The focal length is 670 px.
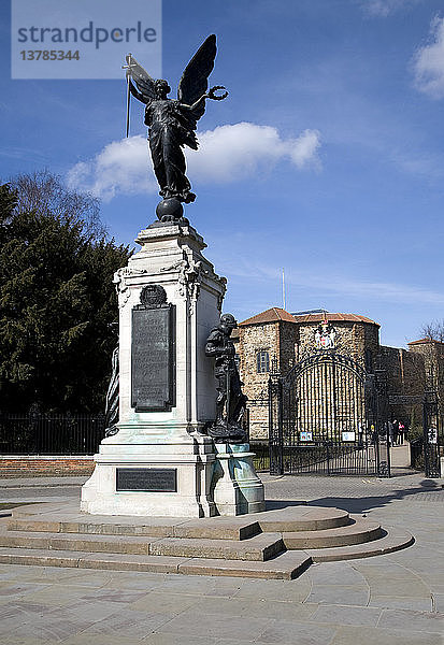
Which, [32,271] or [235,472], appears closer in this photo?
[235,472]

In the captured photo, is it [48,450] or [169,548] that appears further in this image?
[48,450]

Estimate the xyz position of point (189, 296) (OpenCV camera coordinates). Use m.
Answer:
(-0.44, -0.36, 9.20)

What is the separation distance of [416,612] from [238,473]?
3833 mm

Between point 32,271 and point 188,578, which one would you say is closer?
point 188,578

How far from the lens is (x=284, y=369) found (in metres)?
53.0

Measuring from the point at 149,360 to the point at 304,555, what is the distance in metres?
3.36

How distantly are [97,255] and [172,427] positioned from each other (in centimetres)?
2043

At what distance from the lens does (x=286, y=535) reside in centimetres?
784

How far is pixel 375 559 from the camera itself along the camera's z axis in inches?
295

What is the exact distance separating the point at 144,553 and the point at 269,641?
2739 mm

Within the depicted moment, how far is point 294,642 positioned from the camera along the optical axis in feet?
15.4

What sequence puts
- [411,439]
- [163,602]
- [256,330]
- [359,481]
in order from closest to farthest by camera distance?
[163,602]
[359,481]
[411,439]
[256,330]

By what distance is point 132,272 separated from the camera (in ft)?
31.3

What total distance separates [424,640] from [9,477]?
744 inches

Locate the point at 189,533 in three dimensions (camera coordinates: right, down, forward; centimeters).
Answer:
(-36, 237, 752)

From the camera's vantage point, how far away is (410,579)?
21.5 feet

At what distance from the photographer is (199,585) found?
628cm

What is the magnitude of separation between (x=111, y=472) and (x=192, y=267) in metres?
2.96

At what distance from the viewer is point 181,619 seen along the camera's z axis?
5.23 metres

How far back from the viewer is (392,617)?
5.32 meters

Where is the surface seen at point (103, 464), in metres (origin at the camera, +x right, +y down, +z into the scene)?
(-1.58, 1.91, 8.99)

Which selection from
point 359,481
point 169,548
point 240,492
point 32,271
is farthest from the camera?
point 32,271
